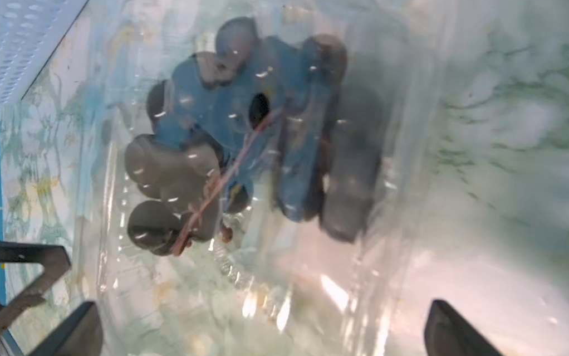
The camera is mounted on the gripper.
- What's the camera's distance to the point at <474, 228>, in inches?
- Maybe 5.0 in.
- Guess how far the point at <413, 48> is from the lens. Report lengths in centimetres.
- Maybe 12.7 cm.
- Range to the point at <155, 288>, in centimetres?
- 25.4 cm or so.
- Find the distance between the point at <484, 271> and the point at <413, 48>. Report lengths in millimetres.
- ~69 mm
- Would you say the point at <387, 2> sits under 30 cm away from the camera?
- Yes.
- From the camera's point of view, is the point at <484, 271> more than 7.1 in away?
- No.
